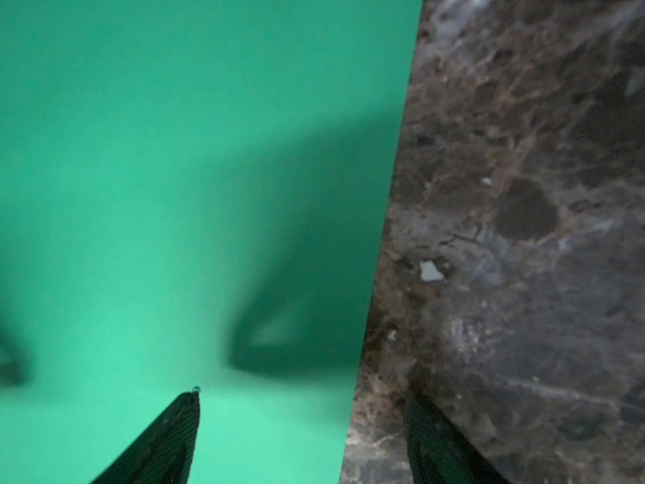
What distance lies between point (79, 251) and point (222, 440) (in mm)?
93

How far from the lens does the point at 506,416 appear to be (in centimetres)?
9.6

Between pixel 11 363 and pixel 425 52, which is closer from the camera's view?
pixel 425 52

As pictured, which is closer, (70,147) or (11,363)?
(70,147)

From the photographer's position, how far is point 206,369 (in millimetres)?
105

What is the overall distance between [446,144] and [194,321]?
0.10 m

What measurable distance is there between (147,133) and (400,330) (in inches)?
4.16

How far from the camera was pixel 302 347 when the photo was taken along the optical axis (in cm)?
10.1

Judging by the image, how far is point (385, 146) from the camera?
8.7cm

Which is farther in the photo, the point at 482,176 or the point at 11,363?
the point at 11,363

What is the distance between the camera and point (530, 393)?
0.09m

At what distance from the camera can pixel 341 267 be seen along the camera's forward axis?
9.4cm

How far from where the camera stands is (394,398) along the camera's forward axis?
100 millimetres

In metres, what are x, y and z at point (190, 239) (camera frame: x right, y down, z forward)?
(-0.048, -0.001, 0.093)

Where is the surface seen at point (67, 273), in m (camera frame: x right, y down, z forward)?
(-0.101, 0.012, 0.098)

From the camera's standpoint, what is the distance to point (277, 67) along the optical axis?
0.08 meters

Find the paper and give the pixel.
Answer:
(146, 167)

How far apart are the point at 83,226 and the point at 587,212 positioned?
0.537 feet
